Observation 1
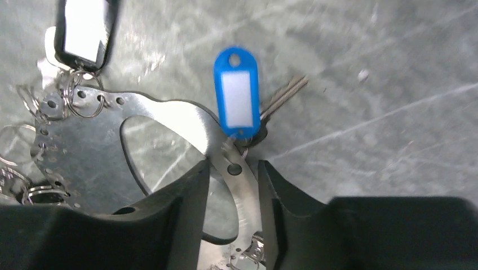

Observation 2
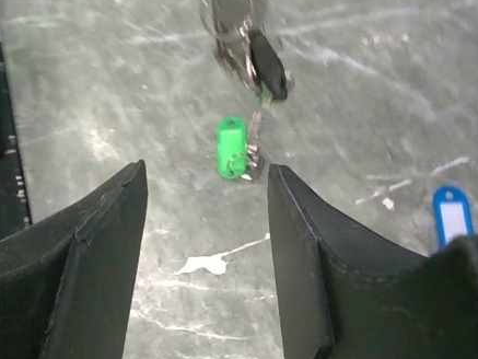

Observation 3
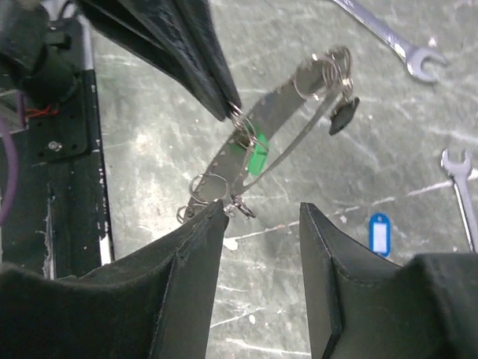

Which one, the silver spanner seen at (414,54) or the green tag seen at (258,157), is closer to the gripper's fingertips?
The green tag.
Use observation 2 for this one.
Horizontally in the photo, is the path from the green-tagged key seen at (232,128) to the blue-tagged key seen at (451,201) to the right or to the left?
Right.
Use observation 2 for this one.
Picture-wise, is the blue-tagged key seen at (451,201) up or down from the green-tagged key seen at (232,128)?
Down.
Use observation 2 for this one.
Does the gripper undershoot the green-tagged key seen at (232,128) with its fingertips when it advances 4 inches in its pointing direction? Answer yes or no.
Yes.
